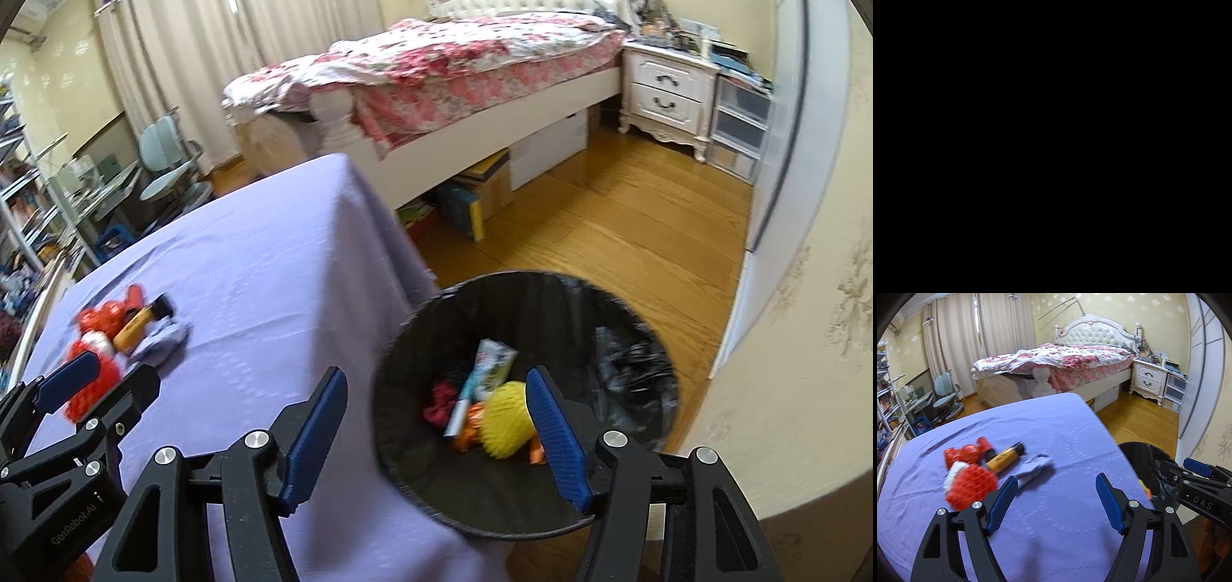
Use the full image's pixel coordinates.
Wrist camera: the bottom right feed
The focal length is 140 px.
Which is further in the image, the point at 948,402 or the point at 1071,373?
the point at 948,402

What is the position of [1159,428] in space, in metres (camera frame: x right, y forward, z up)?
(1.116, 1.133, 0.149)

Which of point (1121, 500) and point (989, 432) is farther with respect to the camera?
point (989, 432)

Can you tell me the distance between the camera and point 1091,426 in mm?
258

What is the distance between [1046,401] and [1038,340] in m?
3.44

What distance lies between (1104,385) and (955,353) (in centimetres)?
267.5

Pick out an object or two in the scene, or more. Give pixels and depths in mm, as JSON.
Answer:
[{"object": "worktop", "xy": [1054, 426], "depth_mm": 270}]

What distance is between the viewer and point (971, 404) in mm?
2118

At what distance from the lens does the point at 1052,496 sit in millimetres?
164

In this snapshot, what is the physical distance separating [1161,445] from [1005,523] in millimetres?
1322

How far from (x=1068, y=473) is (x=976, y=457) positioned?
0.505ft

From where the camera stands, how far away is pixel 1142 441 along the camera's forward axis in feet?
3.39

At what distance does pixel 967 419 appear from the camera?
1.162ft

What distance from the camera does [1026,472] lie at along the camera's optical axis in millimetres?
172

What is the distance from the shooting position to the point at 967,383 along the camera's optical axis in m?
2.16

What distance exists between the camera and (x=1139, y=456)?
386mm

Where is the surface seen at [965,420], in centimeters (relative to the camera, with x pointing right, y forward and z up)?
(-28.3, 35.5, 7.1)

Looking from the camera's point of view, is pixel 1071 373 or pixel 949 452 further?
pixel 1071 373
